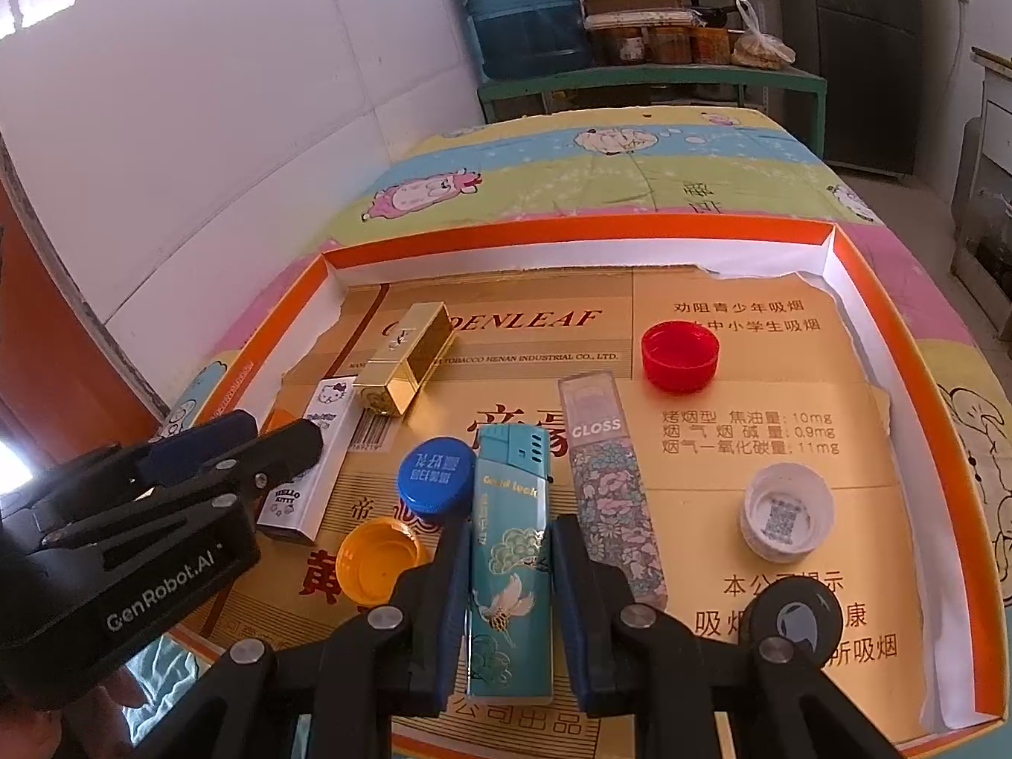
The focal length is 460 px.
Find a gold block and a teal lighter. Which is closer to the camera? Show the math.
Gold block: at (396, 373), depth ≈ 18.0 cm
Teal lighter: at (511, 541), depth ≈ 11.8 cm
Compare the depths: 11.8 < 18.0
Closer to the camera: teal lighter
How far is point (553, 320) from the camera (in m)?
0.211
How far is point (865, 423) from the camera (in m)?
0.135
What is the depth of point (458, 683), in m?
0.115
